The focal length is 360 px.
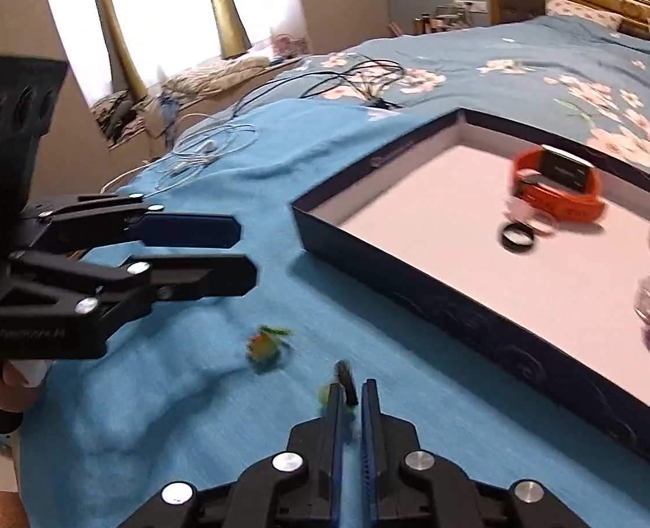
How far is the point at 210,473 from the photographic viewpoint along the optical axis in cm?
12.4

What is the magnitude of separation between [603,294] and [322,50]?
259.7 centimetres

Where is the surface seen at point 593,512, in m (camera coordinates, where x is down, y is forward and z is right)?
(0.087, 0.076, 0.097)

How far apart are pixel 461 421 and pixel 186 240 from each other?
0.158m

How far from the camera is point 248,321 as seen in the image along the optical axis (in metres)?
0.181

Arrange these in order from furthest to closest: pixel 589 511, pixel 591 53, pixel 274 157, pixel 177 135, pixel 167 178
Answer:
pixel 177 135 → pixel 591 53 → pixel 167 178 → pixel 274 157 → pixel 589 511

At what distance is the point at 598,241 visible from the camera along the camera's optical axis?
0.168 meters

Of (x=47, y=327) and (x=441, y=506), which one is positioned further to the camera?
(x=47, y=327)

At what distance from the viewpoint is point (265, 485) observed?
6.6cm

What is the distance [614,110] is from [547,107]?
179 millimetres

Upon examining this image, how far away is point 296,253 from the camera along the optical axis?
213mm

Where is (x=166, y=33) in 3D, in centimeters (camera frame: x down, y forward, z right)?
(-156.2, 181.4, -106.4)

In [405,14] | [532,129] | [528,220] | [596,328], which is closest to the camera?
[596,328]

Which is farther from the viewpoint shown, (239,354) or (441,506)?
(239,354)

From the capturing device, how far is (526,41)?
1.053 metres

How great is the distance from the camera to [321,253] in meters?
0.200

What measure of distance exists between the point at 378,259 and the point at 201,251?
0.129 metres

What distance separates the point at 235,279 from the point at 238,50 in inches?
100.68

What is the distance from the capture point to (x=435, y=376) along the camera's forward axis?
13.7 cm

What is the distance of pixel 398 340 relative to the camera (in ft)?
0.506

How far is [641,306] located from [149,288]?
231 mm

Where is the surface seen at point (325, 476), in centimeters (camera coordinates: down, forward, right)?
(4.9, 7.2, -0.1)

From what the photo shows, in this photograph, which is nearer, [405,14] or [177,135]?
[177,135]
